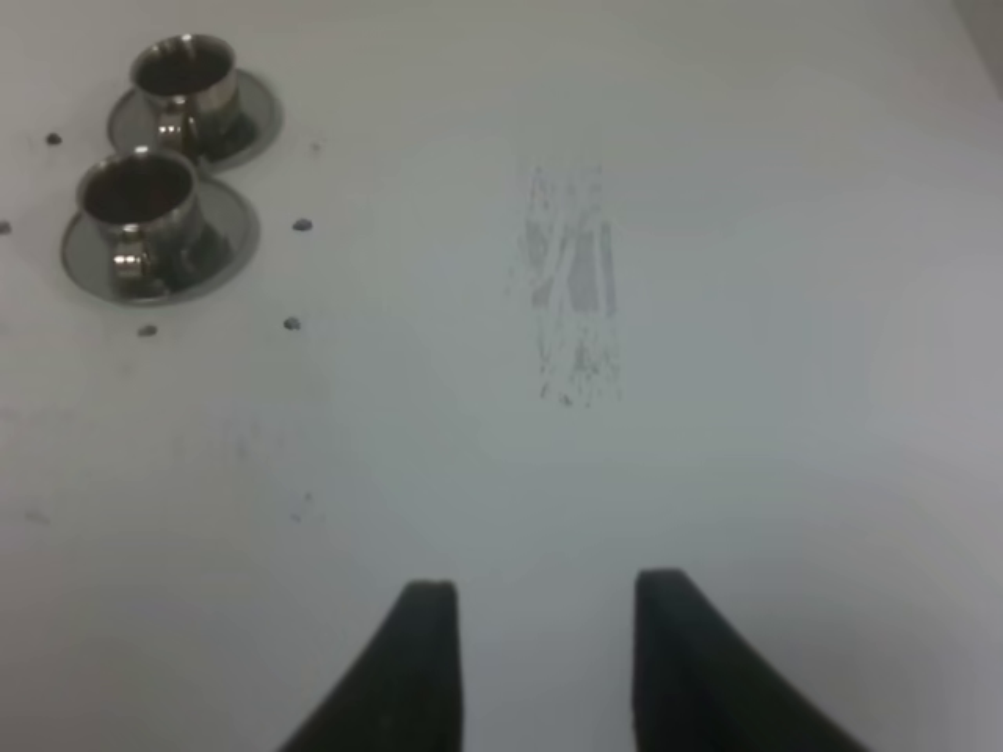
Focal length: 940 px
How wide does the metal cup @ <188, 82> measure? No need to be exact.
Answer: ~0.05 metres
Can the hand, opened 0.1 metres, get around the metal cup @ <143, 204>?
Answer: yep
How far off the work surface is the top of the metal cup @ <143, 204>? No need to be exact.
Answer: ~0.04 metres
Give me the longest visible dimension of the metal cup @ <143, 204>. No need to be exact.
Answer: ~0.07 metres
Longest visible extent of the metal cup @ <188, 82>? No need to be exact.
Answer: ~0.07 metres
